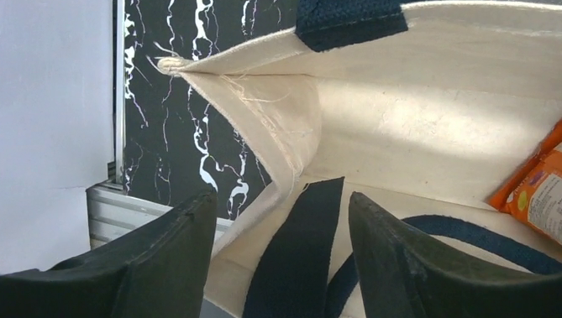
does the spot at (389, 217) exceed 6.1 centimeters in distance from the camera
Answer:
Yep.
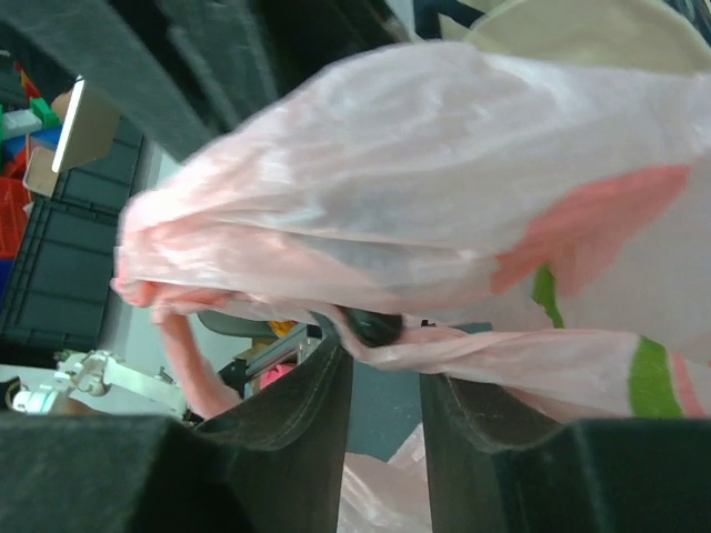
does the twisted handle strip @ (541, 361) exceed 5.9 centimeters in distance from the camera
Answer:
Yep.
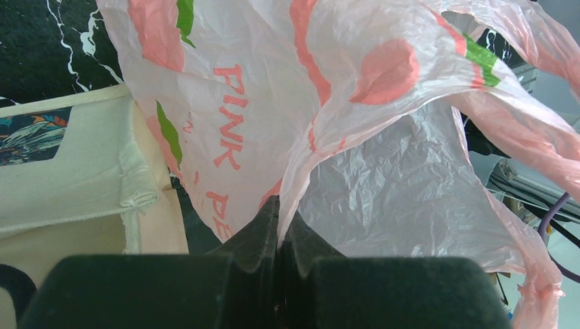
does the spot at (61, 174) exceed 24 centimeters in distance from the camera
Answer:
Nope.
